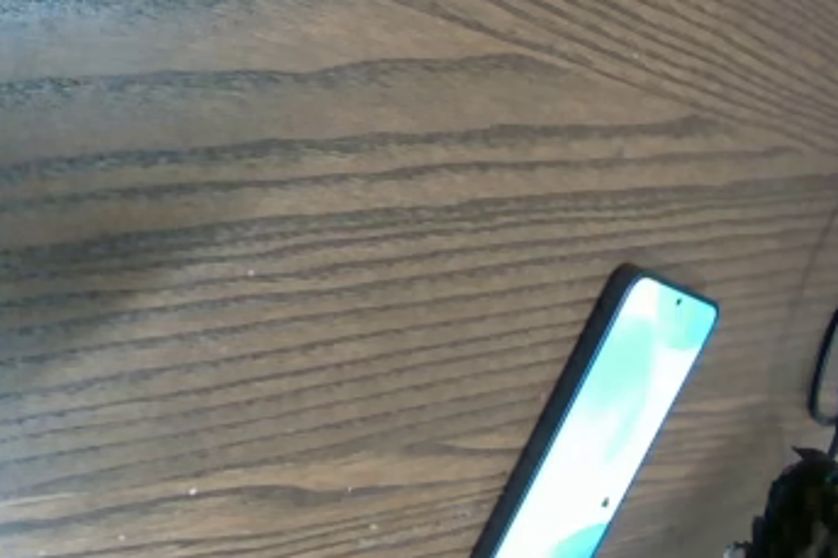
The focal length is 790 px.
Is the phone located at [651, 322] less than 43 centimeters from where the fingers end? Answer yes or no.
Yes
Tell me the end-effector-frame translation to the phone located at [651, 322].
11.3 centimeters to the right, 7.7 centimeters down and 17.1 centimeters forward
